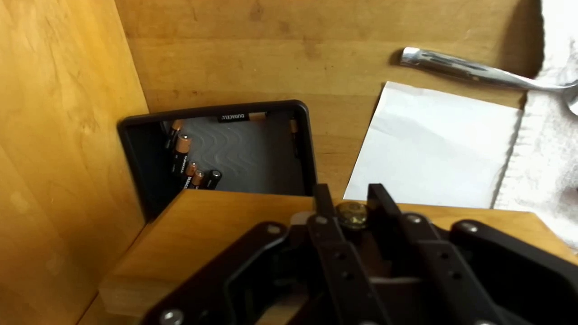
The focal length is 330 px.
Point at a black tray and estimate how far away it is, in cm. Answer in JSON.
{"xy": [212, 109], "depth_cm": 27.9}
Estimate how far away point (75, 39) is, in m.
0.248
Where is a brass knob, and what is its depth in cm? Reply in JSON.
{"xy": [352, 215], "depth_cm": 15.3}
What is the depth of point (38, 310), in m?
0.221
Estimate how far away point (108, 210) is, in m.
0.288
